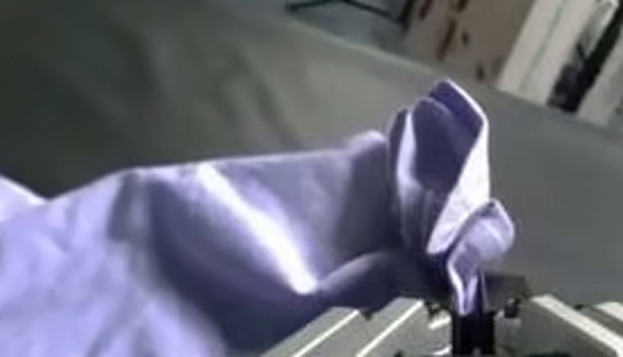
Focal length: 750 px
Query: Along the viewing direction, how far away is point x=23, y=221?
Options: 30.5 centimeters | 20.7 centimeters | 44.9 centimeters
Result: 30.5 centimeters
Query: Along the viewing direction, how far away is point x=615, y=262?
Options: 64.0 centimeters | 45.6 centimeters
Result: 45.6 centimeters
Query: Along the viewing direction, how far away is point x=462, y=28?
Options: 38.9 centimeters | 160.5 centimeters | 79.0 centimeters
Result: 160.5 centimeters
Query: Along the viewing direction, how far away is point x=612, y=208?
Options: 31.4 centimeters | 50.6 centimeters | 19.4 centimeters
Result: 50.6 centimeters
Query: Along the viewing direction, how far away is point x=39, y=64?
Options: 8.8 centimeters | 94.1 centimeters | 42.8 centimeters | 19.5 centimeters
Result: 42.8 centimeters
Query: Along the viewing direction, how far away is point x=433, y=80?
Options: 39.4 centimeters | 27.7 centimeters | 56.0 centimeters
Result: 56.0 centimeters
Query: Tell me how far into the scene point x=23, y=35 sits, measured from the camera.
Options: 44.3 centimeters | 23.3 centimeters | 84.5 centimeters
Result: 44.3 centimeters
